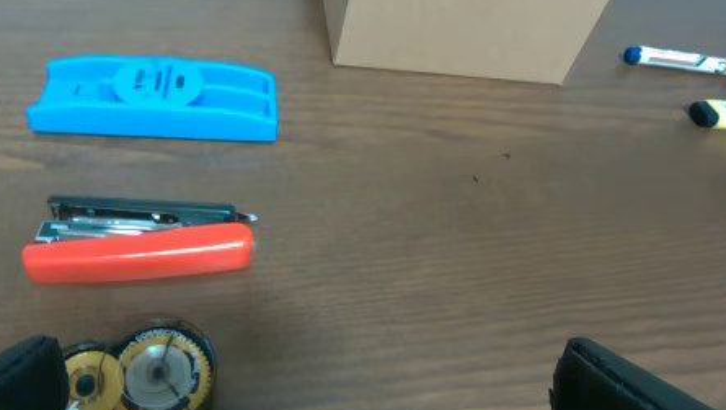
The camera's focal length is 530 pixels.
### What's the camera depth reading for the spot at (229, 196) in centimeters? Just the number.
29

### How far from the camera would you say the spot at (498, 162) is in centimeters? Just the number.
36

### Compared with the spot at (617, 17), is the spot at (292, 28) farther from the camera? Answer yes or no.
no

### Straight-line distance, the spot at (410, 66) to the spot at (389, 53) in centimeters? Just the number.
2

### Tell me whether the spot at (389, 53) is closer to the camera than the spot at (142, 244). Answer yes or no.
no

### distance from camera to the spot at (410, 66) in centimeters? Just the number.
41

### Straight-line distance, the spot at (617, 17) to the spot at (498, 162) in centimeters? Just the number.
31

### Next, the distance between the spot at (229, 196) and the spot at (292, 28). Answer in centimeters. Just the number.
19

